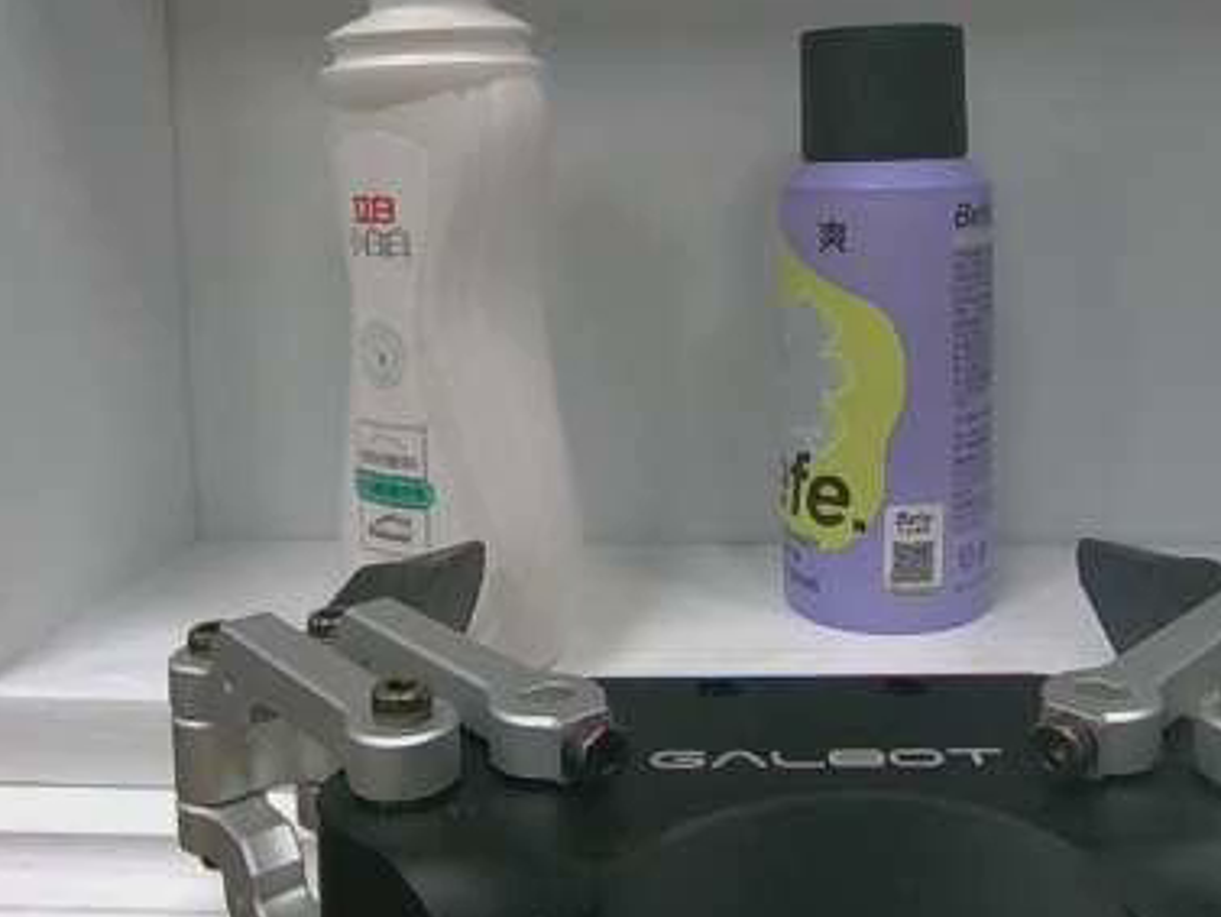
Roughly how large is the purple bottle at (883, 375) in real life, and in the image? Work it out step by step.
Real span ~ 11.9 cm
Edge pixels: (881, 630), (888, 27)
Apparent span = sqrt((888 - 881)**2 + (630 - 27)**2) = 603 px
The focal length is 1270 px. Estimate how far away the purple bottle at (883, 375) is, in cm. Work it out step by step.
Distance from the camera = focal length * real span / apparent span = 1270 * 11.9 / 603 = 25.1 cm
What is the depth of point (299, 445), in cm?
31.6
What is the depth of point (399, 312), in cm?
23.4
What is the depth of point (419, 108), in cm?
22.7
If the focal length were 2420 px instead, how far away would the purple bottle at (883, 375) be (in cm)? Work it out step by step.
Distance from the camera = focal length * real span / apparent span = 2420 * 11.9 / 603 = 47.8 cm
